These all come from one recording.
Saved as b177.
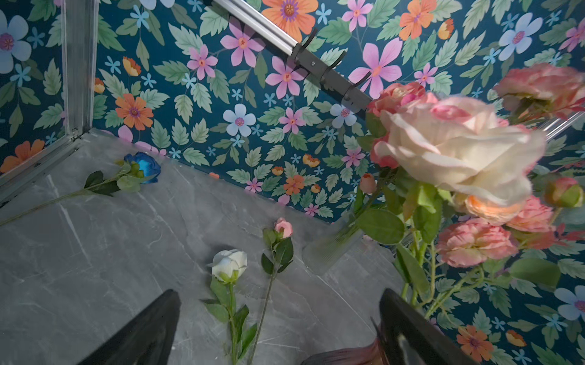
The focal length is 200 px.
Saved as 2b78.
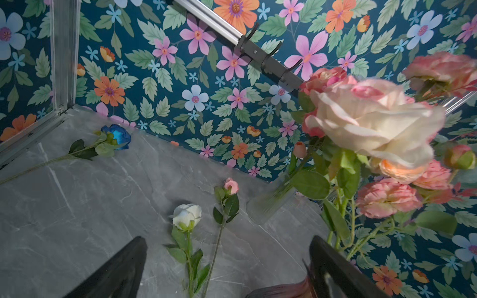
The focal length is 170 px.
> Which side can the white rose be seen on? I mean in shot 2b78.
right
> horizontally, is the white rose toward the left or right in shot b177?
right
